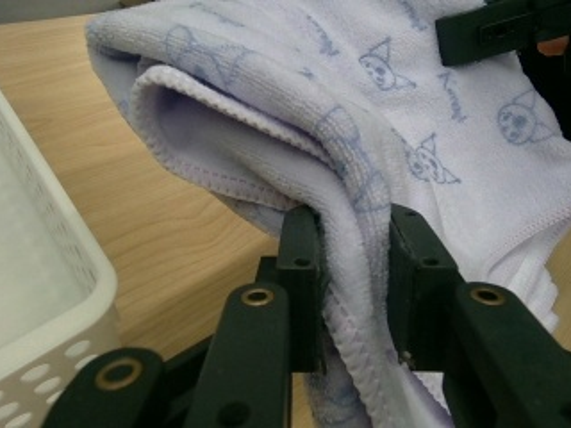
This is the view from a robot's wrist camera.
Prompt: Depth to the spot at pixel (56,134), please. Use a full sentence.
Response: The spot at pixel (56,134) sits 12.7 in from the camera.

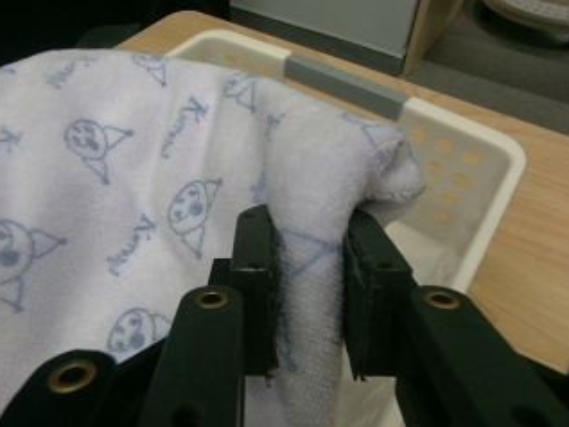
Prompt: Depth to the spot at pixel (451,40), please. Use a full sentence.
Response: The spot at pixel (451,40) sits 57.4 in from the camera.

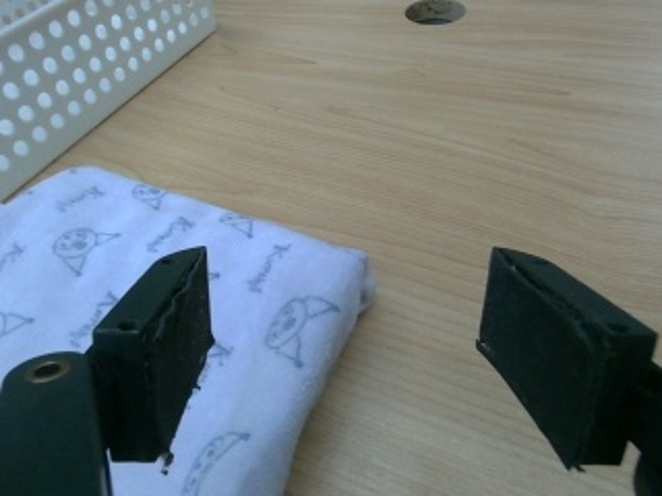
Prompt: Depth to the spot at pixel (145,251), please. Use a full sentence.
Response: The spot at pixel (145,251) sits 7.8 in from the camera.

